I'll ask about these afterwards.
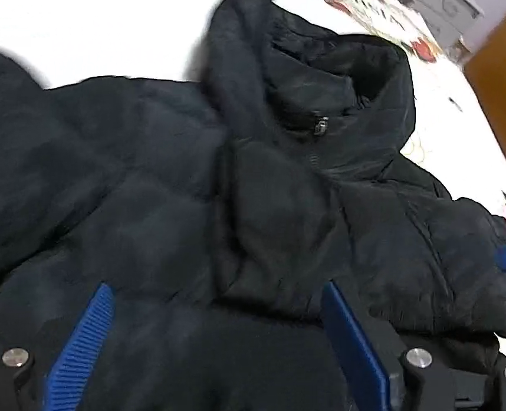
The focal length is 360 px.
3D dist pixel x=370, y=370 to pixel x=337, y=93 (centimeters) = 31.6
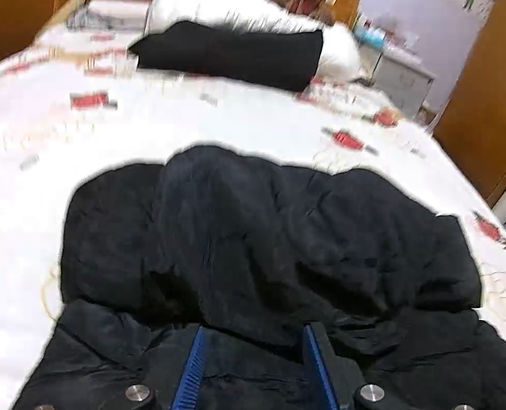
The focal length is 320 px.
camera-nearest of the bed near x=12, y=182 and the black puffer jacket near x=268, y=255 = black puffer jacket
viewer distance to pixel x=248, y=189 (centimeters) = 28.8
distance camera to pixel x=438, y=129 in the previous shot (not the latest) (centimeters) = 57.7
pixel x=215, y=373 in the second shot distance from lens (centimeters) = 19.2
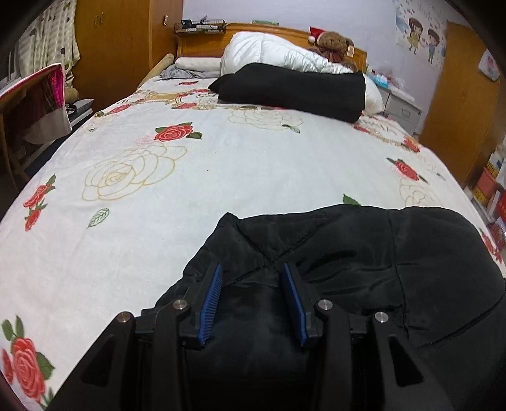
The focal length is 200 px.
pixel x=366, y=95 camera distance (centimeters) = 70.3
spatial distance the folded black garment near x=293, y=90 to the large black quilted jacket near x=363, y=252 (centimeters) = 57.1
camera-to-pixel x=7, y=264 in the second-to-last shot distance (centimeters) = 26.3
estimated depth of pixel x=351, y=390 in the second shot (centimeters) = 7.1
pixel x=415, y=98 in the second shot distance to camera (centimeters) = 154.3
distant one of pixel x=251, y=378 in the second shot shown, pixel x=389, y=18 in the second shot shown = pixel x=389, y=18 in the second shot shown
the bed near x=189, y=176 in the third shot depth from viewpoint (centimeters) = 26.0
